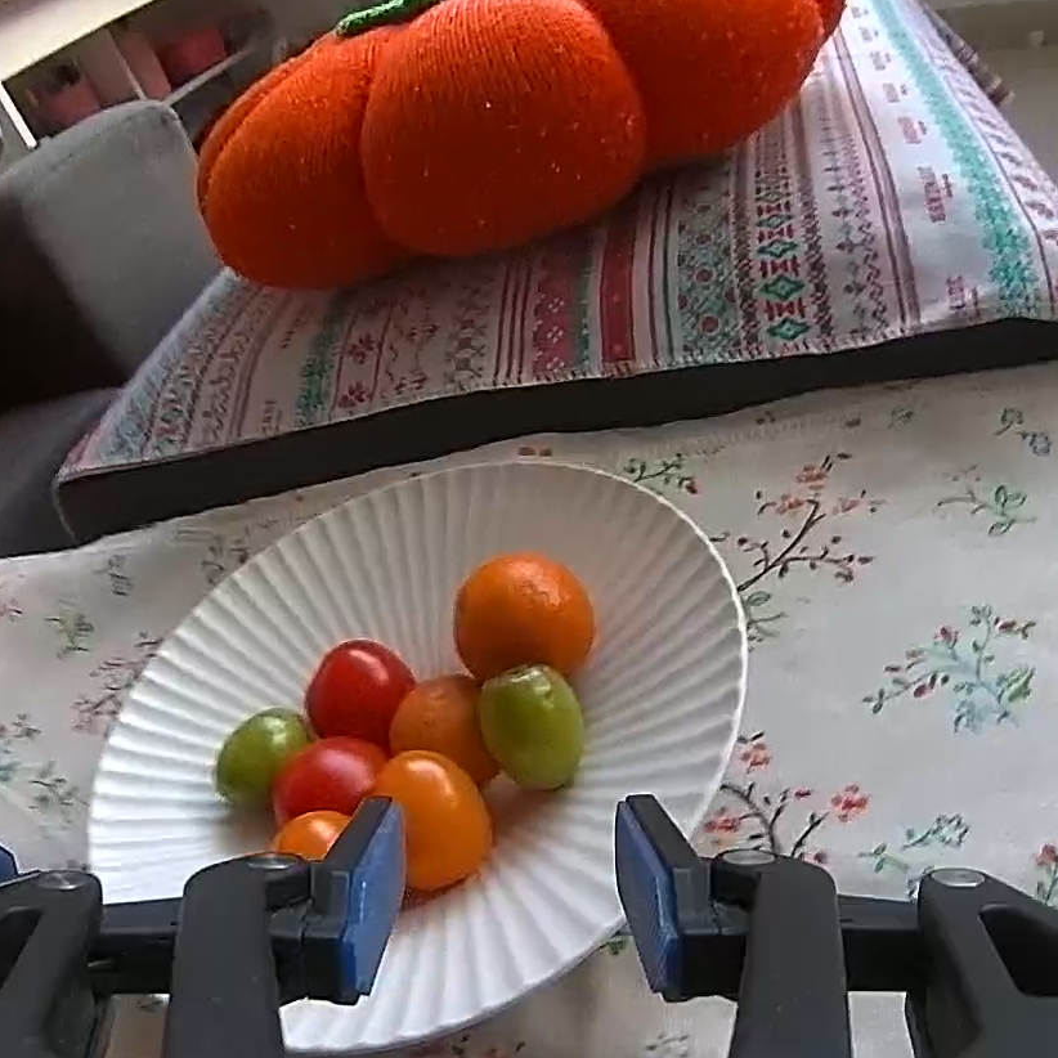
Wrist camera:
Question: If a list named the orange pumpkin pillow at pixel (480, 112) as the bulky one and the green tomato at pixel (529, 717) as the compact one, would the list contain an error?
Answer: No.

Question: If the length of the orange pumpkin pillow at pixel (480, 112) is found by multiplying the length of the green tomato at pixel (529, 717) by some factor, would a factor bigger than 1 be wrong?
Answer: No.

